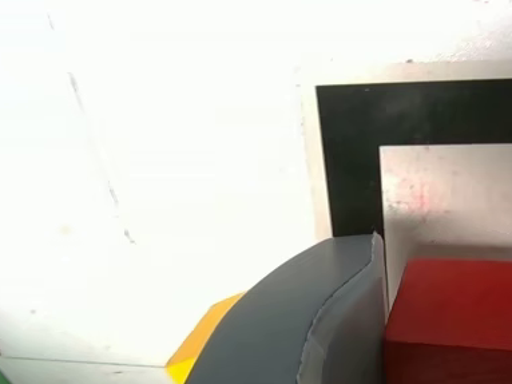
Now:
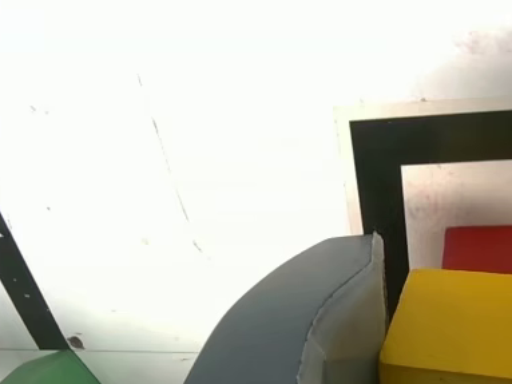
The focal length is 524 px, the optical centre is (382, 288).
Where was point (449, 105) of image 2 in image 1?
[444, 69]
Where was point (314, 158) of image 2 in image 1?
[272, 133]
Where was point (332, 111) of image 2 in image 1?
[293, 73]
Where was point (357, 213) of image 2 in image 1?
[325, 204]
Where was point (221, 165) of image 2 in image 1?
[156, 137]
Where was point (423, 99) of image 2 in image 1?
[410, 60]
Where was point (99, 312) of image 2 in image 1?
[16, 312]
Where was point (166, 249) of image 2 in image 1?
[92, 240]
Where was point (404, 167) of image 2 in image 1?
[384, 150]
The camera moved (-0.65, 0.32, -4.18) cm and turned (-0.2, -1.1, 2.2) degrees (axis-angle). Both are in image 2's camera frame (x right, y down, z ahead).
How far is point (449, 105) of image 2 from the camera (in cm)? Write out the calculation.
In image 1: (444, 69)
Lens distortion: small
Corrected for the turn = (444, 69) rotated by (0.2, 1.1, -2.2) degrees = (446, 64)
Parallax in y = 64 - 105 = -41 px
Pixels from centre = 64 - 288 = -224 px
Depth = (focal length * move down - pixels from centre * move ahead) / parallax = (524 * 0.32 - (-224) * (-4.18)) / (-41) = (167.68 - 936.32) / (-41) = -768.64 / (-41) = 18.7 cm
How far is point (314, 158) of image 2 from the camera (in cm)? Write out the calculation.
In image 1: (272, 133)
Lens distortion: small
Corrected for the turn = (272, 133) rotated by (0.2, 1.1, -2.2) degrees = (276, 136)
Parallax in x = 276 - 314 = -38 px
Pixels from centre = 276 - 382 = -106 px
Depth = (focal length * move right - pixels from centre * move ahead) / parallax = (524 * (-0.65) - (-106) * (-4.18)) / (-38) = (-340.6 - 443.08) / (-38) = -783.68 / (-38) = 20.6 cm
